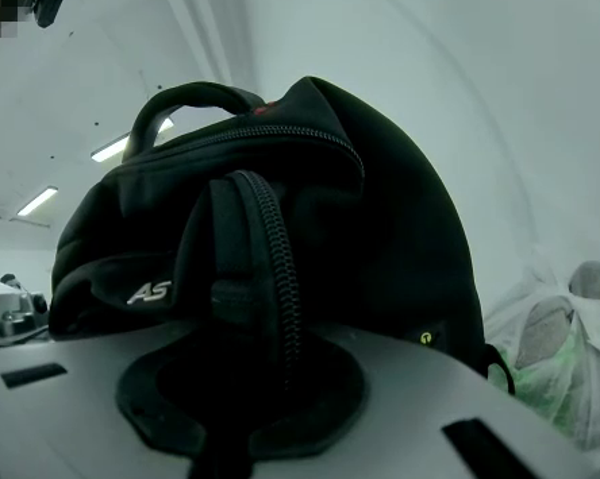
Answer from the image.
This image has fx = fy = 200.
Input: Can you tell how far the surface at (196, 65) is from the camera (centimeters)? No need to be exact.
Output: About 165 centimeters.
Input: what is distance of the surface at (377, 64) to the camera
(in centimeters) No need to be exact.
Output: I'd estimate 43 centimeters.
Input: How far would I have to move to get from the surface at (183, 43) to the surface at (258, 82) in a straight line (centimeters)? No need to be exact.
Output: Just about 98 centimeters.
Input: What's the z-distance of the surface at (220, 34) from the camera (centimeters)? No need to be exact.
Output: 107 centimeters, roughly.
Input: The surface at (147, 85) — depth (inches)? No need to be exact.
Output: Looks like 61 inches.
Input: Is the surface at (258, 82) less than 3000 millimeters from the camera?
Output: Yes
